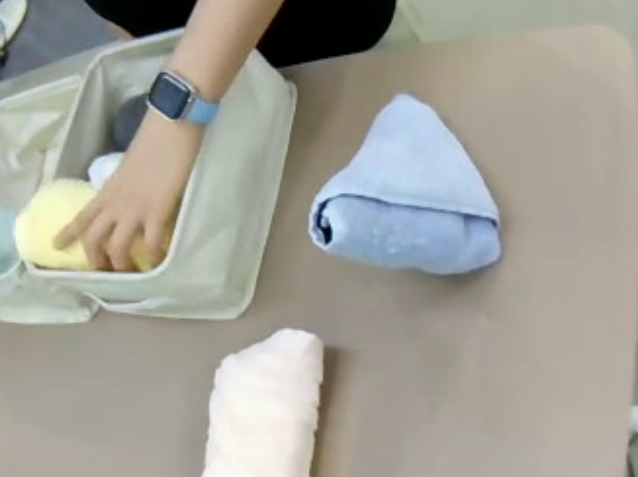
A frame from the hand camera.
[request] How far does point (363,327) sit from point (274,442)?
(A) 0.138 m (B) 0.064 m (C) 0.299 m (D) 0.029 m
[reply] (A)
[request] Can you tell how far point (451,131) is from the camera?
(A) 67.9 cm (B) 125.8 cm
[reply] (A)
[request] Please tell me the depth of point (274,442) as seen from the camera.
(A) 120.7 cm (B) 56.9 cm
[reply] (B)
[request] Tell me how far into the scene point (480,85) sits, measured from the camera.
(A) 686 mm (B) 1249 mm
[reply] (A)
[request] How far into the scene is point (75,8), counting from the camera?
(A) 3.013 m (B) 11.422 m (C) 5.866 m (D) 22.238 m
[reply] (A)
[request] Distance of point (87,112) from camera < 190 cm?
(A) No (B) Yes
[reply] (B)
